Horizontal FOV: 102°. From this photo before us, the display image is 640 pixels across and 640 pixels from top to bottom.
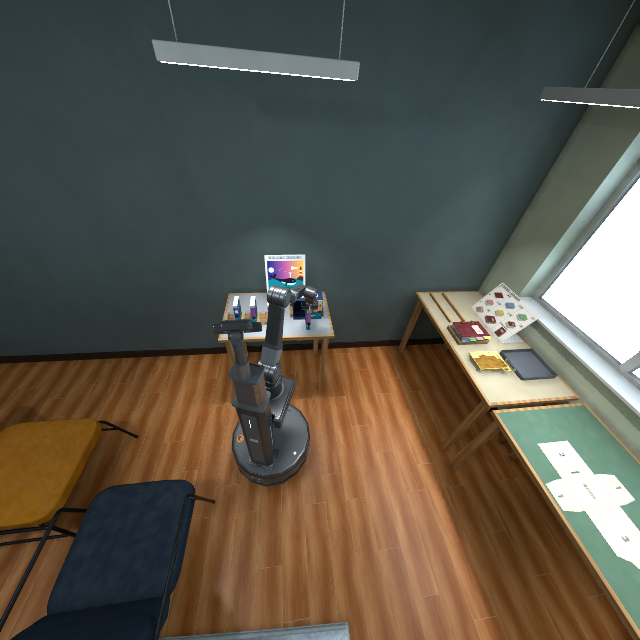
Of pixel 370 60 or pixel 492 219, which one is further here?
pixel 492 219

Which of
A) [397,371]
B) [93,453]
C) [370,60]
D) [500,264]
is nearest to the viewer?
[370,60]

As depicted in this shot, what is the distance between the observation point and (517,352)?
6.200 feet

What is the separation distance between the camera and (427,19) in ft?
4.10

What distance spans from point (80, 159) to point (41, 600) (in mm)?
2411

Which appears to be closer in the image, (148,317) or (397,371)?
(148,317)

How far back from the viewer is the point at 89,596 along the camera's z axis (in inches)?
44.32

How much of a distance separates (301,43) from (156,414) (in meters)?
2.65

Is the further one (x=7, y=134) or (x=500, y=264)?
(x=500, y=264)

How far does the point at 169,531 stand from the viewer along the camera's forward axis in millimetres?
1302

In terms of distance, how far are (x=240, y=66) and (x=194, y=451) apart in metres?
2.27

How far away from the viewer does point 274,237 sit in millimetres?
1905

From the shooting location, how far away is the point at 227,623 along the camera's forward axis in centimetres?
136.4

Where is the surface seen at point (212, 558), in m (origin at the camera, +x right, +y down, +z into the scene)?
(-0.643, 1.427, 1.543)

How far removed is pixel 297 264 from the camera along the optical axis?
1.96 m

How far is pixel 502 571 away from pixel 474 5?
3.10 metres

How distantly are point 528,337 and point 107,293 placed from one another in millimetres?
3338

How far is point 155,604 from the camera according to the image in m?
1.09

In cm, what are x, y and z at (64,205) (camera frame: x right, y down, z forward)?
(-158.9, -71.2, 160.4)

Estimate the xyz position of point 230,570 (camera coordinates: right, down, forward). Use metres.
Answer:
(-0.524, 1.467, 1.510)

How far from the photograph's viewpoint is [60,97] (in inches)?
50.51

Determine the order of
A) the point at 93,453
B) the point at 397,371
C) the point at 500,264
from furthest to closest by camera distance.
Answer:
the point at 397,371 → the point at 500,264 → the point at 93,453

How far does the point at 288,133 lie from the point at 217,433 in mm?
2176
